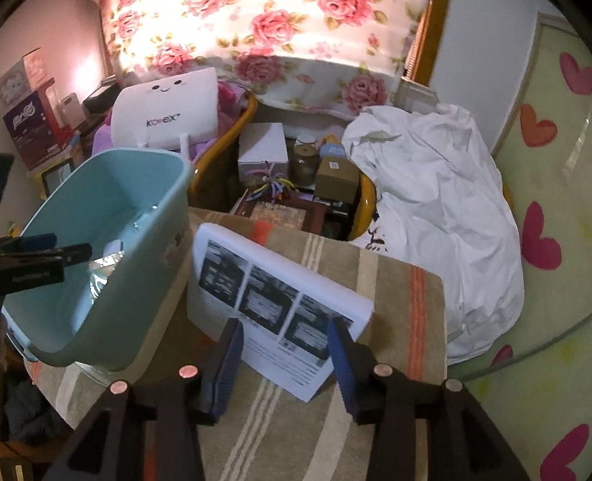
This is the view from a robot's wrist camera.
The range from the camera to the surface at <300, 432> is 25.7 cm.
The camera sees the surface at <235, 439> at a depth of 24.1 cm.
The surface at <235, 387> appears at a camera distance of 29.2 cm.
Looking through the camera, the surface at <338, 88> is about 82.9 cm away.
Measured point to point, the surface at <235, 439> and the surface at <437, 370> are 33.2 cm apart.
Comparing the surface at <348, 128> and the surface at <493, 257>, the more distant object is the surface at <348, 128>.
The depth of the surface at <437, 370> is 32.0 cm.
